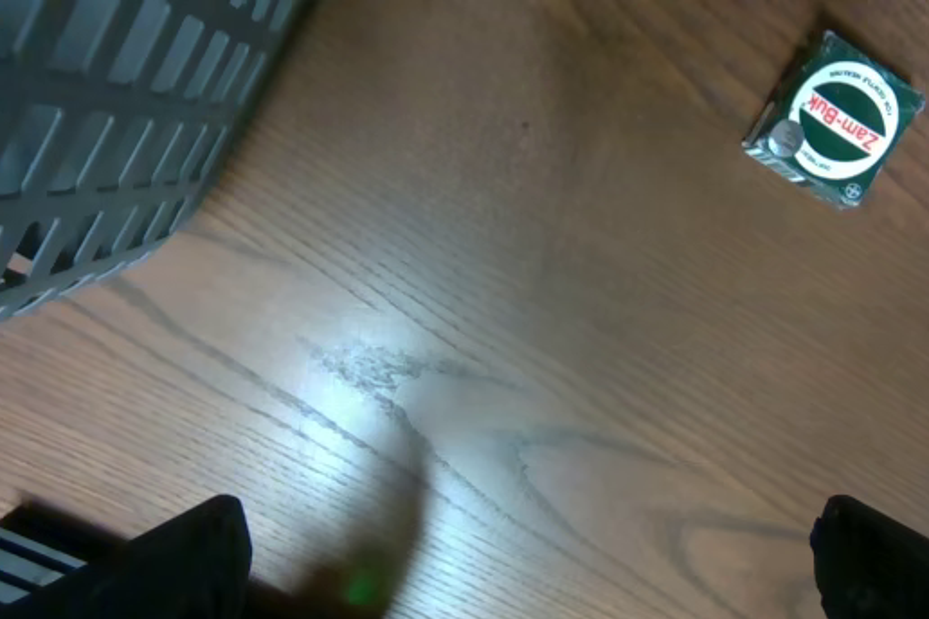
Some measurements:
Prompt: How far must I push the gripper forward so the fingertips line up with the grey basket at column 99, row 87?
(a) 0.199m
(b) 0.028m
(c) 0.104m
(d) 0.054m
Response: c

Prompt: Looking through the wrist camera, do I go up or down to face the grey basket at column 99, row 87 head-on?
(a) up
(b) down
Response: a

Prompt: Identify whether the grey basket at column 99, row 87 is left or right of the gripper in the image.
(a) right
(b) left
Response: b

